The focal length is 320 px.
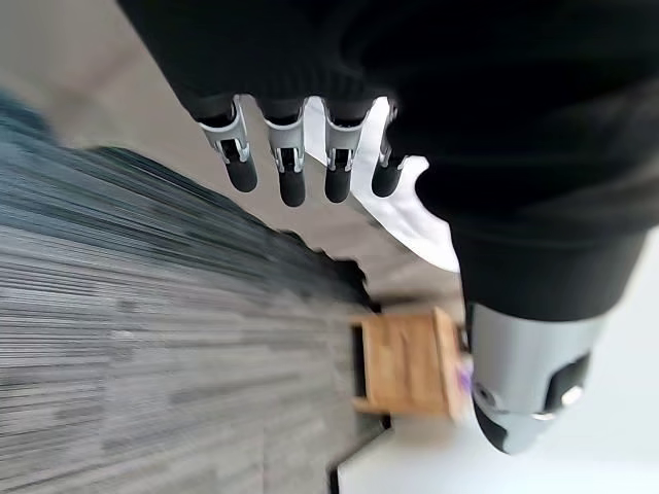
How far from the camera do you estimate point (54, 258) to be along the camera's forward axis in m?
0.55

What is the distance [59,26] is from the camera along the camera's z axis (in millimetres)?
287

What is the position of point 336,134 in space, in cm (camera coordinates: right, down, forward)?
(0.0, -5.7, 14.0)

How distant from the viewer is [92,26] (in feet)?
0.95

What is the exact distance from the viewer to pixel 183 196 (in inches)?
31.18

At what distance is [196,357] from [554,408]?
30.67 inches

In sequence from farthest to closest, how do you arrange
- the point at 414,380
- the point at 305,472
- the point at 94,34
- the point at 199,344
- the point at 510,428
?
the point at 414,380
the point at 305,472
the point at 199,344
the point at 94,34
the point at 510,428

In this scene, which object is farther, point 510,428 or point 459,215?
point 510,428

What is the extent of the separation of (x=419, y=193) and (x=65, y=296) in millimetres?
685

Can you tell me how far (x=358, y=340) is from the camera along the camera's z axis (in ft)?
4.53

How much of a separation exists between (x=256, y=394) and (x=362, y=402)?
0.56m

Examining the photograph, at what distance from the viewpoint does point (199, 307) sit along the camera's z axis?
0.77 metres

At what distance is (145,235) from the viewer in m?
0.70

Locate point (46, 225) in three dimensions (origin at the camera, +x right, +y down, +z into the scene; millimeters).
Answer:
(-495, -68, 551)

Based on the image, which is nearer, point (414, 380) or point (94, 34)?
point (94, 34)

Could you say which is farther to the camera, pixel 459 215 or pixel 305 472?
pixel 305 472

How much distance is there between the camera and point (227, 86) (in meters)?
0.08

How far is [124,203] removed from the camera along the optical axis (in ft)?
2.19

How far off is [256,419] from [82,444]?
40.5 cm

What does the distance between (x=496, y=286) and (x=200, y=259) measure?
81.6 cm

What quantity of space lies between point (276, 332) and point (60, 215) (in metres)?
0.59

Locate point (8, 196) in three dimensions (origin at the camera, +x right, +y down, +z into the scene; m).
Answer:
(-0.524, -0.111, 0.511)

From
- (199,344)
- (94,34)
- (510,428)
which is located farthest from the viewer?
(199,344)
